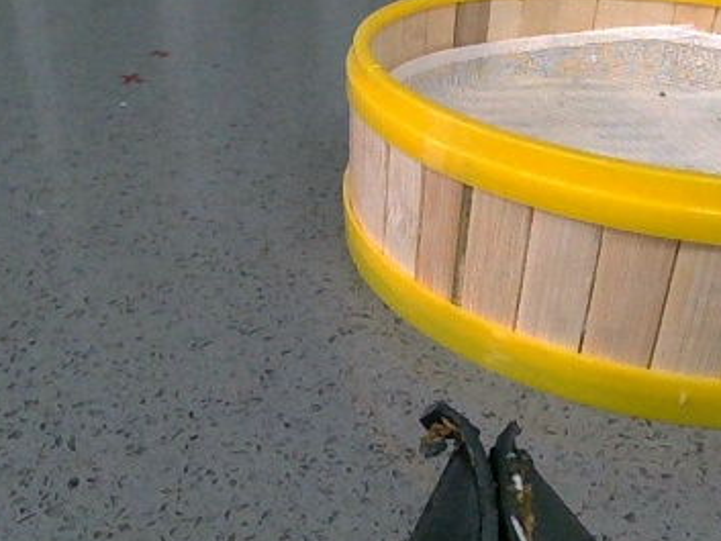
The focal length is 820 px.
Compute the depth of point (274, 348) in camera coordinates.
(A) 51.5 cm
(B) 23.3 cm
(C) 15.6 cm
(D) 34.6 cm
B
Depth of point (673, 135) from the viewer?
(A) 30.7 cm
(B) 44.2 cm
A
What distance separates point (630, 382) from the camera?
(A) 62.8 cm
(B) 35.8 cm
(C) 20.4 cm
C
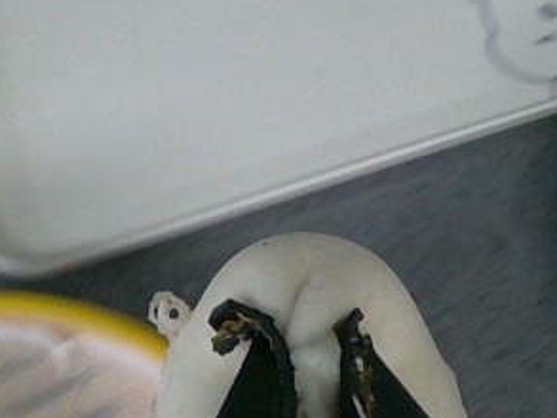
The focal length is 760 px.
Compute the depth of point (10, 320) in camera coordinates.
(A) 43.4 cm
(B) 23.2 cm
B
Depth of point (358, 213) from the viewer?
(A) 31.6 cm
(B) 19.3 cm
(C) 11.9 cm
A
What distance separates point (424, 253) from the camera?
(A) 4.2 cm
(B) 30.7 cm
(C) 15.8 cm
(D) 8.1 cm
B
